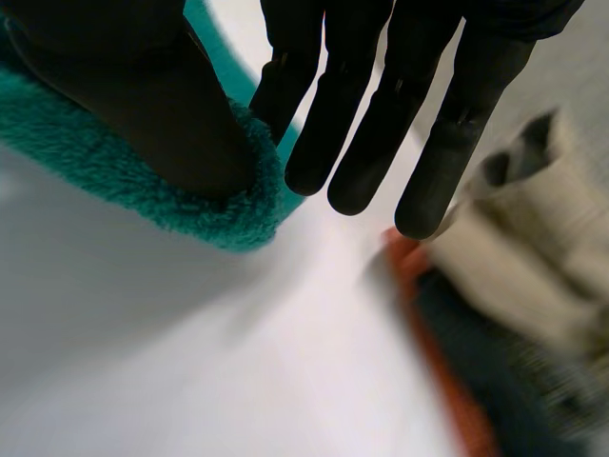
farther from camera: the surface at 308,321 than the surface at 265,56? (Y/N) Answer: N
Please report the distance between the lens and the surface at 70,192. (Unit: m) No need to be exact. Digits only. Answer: 0.17
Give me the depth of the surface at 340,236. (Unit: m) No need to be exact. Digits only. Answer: 0.31
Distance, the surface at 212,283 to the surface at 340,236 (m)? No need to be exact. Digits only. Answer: 0.13
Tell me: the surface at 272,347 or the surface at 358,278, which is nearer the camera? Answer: surface at 272,347
